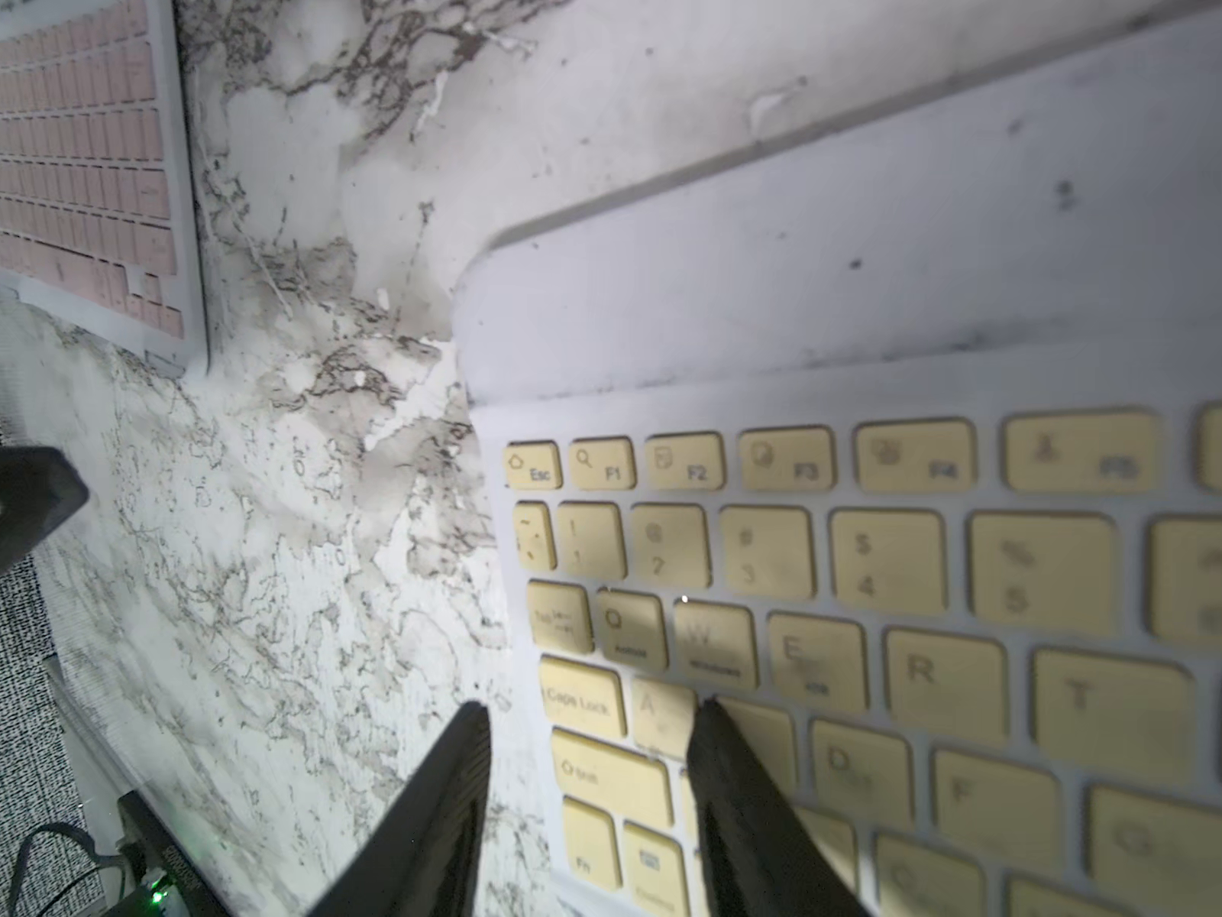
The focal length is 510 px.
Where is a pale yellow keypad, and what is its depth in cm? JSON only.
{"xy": [1045, 562], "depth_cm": 6.7}
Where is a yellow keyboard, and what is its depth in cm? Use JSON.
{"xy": [1004, 622], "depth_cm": 7.0}
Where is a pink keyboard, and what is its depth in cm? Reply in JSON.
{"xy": [57, 87], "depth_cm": 20.7}
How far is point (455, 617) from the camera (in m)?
0.14
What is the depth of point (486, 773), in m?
0.10
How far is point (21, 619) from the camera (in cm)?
49.5
